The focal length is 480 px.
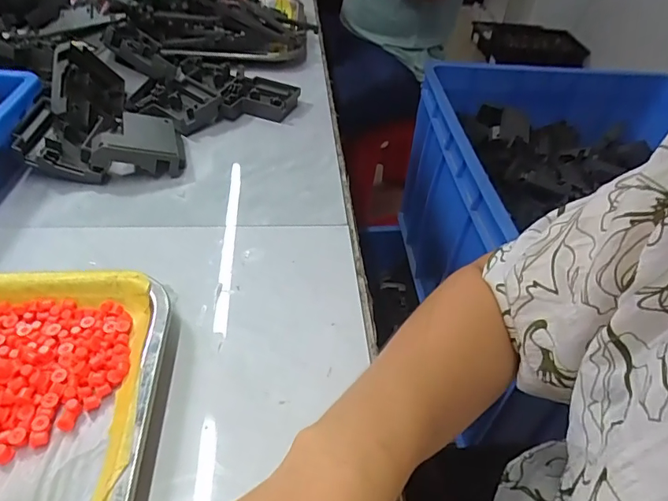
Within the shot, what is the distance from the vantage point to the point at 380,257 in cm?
110.0

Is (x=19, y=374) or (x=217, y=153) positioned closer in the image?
(x=19, y=374)

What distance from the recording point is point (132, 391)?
0.279m

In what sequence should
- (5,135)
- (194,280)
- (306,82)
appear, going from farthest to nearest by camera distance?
(306,82) → (5,135) → (194,280)

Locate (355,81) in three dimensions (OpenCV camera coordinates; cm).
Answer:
(5.2, -40.4, 115.5)

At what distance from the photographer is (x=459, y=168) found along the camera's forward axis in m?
0.694

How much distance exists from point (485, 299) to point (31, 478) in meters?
0.274

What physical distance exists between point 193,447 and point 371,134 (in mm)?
1203

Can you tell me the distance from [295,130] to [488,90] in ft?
1.631

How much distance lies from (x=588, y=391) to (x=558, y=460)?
0.531 ft

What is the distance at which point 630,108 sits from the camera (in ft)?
3.112

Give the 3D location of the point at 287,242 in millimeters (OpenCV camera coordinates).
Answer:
(-40, -7, 409)

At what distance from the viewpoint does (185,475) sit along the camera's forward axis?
0.876 feet

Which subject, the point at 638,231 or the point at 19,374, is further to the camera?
the point at 19,374

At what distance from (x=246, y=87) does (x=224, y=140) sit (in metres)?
0.106

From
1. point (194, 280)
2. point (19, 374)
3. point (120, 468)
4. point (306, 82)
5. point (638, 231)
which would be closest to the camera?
point (638, 231)

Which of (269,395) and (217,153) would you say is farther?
(217,153)

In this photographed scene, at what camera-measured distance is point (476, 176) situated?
638 mm

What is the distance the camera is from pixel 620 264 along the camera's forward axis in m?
0.217

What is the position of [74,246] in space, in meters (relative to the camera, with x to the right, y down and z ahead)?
(-0.212, -0.004, 0.394)

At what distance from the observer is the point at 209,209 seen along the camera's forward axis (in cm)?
43.7

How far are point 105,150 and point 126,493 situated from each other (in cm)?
30.4

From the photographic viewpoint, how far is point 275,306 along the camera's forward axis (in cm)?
36.0
